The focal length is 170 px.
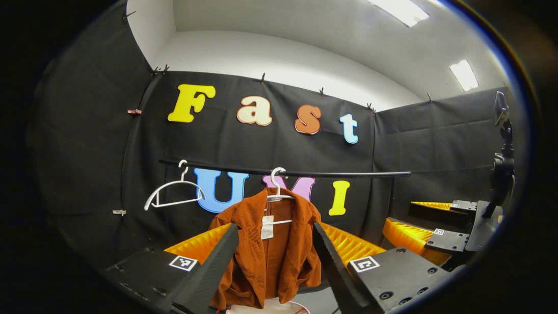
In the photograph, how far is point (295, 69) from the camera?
1736 millimetres

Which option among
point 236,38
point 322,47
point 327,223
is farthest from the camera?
point 322,47

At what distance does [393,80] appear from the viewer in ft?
6.91

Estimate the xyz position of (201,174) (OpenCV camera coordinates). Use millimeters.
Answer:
(-471, 122, 910)

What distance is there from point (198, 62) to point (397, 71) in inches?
119.55

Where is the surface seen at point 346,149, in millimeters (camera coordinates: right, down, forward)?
(517, -65, 1175)

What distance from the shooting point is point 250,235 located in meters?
0.39

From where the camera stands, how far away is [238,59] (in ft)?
5.29

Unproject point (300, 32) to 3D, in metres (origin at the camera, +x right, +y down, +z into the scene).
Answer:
(0.314, -1.995, 1.661)

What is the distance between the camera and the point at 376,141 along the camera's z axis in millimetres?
1214

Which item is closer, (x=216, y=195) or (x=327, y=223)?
(x=216, y=195)

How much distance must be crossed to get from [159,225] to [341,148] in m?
1.45

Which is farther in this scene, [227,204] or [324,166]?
[324,166]

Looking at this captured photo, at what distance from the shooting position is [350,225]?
3.574ft

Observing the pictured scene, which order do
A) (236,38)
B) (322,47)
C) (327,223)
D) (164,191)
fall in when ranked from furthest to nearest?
(322,47) > (236,38) > (327,223) > (164,191)

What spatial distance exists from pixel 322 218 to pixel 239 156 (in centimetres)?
74.2

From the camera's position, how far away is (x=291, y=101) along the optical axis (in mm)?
1156

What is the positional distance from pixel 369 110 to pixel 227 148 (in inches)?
51.28

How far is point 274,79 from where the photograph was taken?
1205 millimetres

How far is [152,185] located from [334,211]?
1261 mm

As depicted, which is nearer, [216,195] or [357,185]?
[216,195]

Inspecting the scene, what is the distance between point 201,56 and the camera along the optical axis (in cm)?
152.6

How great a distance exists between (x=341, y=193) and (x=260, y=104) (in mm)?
936
